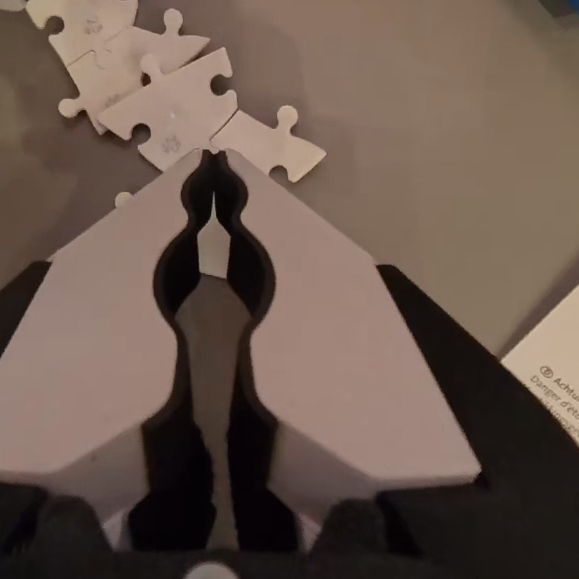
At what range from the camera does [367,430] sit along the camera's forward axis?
0.074 meters

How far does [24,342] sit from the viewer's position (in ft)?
0.252

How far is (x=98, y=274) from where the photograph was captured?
90 millimetres

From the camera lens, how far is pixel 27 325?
0.079 meters

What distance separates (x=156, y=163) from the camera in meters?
0.150

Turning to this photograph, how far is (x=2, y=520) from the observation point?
0.194 feet

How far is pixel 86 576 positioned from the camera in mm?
53

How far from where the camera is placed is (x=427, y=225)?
15.0 cm

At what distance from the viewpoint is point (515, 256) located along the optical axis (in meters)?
0.150
